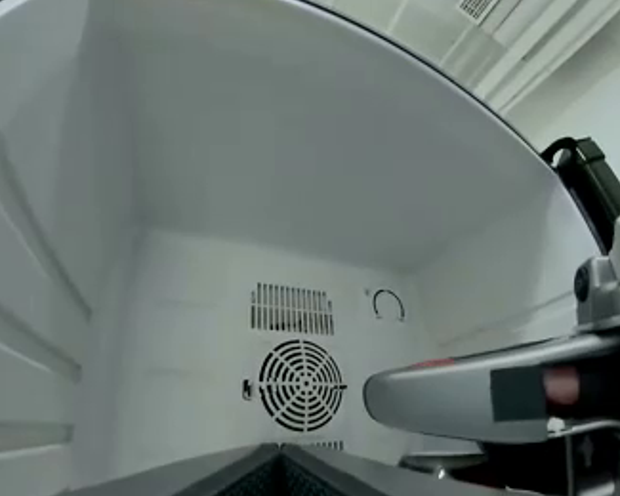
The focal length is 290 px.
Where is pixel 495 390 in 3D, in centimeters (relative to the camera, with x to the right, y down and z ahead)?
(7.2, 5.1, 9.2)

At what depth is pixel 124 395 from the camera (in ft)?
0.533

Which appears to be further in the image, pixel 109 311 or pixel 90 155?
pixel 109 311

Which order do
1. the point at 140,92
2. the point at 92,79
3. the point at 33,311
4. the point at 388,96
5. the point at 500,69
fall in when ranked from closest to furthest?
the point at 33,311 < the point at 92,79 < the point at 140,92 < the point at 388,96 < the point at 500,69

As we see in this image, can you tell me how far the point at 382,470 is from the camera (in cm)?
7.1

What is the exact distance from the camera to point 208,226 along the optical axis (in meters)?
0.254

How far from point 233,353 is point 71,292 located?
0.431 feet

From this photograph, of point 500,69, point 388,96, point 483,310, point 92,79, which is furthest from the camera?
point 500,69

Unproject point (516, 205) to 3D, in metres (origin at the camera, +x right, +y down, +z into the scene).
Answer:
(0.195, -0.046, 0.251)

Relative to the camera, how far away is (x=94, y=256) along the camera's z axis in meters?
0.162

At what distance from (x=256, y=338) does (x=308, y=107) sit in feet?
0.594

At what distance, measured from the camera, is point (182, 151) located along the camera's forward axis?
0.188 m

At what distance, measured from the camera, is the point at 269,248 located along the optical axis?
0.291 metres

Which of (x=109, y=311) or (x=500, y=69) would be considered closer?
(x=109, y=311)

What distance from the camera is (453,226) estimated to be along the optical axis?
28.0 centimetres

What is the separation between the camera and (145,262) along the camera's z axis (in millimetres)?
226

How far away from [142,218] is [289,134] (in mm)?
149

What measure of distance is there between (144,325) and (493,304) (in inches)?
12.66

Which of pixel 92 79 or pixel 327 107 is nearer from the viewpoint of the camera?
pixel 92 79

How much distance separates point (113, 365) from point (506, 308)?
1.132 ft

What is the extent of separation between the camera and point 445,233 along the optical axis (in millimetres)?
290

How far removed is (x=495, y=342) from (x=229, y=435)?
25.7 cm

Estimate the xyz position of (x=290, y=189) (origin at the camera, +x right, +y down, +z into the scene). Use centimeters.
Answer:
(-1.5, -4.7, 23.2)
